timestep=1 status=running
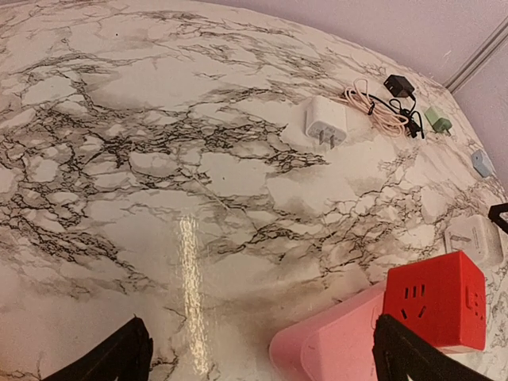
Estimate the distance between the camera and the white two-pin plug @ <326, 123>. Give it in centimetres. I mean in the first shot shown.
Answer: 25.1 cm
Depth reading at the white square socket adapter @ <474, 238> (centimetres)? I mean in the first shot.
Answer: 24.3 cm
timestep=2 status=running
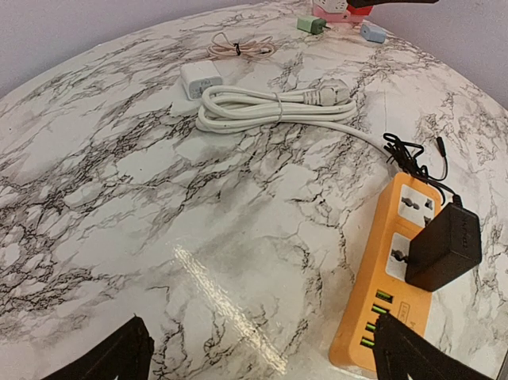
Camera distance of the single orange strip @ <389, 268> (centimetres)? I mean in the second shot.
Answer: 15.5 cm
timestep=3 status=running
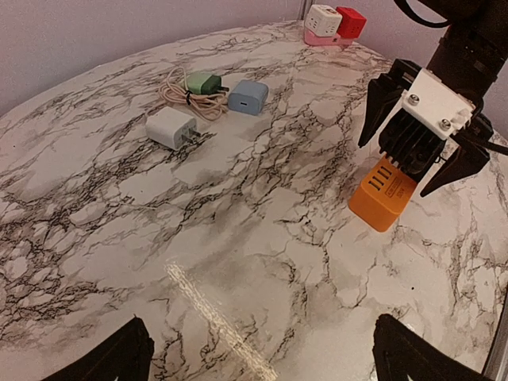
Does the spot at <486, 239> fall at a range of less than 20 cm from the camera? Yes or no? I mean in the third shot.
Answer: no
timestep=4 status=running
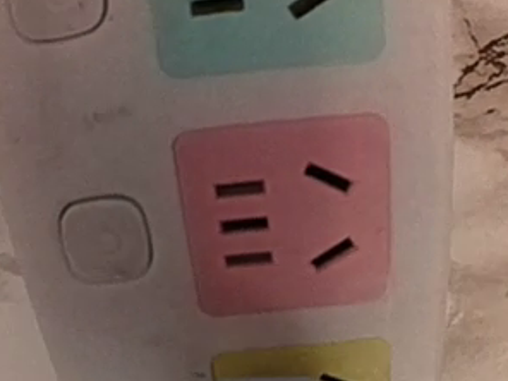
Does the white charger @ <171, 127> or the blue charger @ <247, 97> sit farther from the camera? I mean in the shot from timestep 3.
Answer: the blue charger
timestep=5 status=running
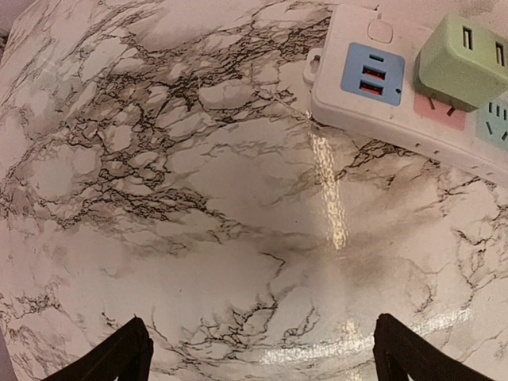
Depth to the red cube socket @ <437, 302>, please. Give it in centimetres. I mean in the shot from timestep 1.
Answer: 12.6 cm
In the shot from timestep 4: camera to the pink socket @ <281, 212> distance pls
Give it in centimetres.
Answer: 9.3 cm
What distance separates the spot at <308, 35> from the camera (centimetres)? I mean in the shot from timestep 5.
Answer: 16.8 cm
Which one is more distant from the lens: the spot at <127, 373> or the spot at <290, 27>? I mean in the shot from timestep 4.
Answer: the spot at <127, 373>
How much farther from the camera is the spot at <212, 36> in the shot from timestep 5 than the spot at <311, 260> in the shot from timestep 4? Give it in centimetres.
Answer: 8.6 cm
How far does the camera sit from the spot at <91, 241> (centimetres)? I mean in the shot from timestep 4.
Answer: 9.5 cm
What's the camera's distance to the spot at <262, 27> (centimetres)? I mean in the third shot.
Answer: 59.6 cm
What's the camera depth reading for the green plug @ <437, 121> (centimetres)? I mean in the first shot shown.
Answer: 39.6 cm
